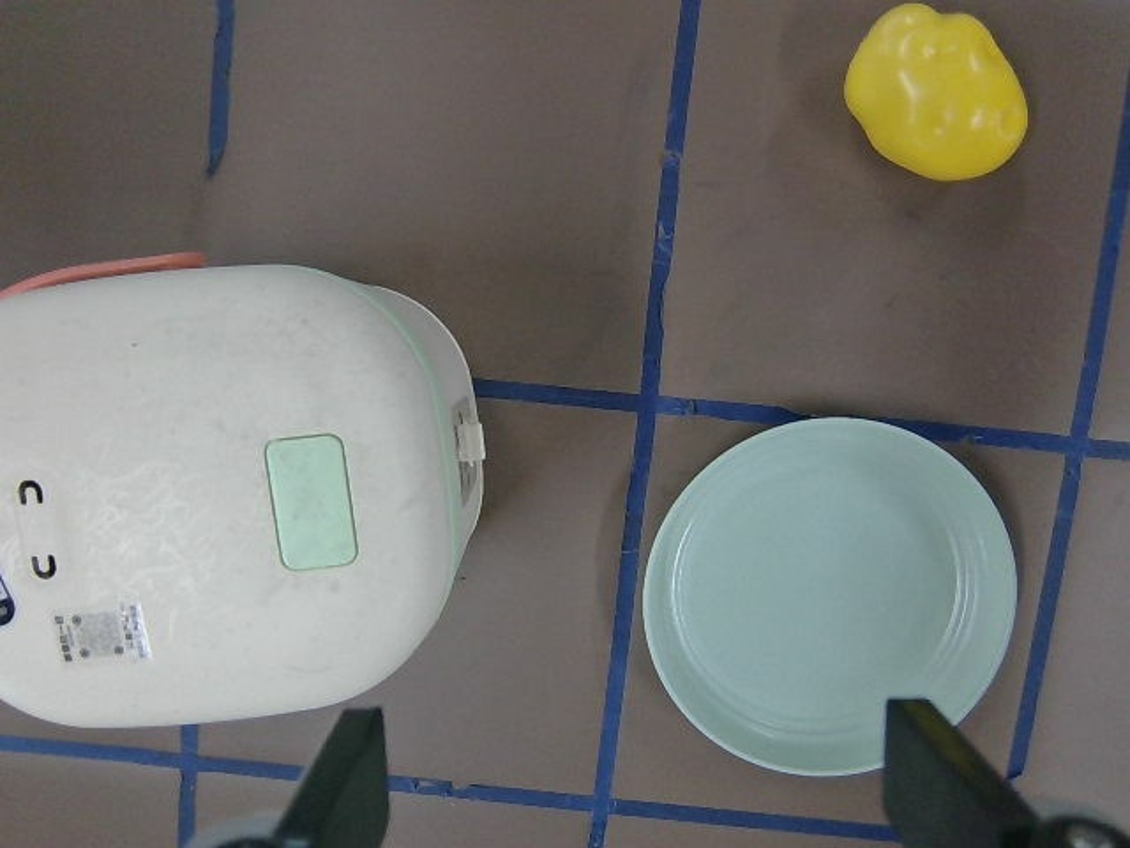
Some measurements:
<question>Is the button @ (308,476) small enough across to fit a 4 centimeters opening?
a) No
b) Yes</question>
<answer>b)</answer>
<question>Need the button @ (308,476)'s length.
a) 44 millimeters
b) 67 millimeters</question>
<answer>a)</answer>
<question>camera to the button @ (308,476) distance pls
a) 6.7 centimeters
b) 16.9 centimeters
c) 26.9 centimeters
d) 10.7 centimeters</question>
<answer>c)</answer>
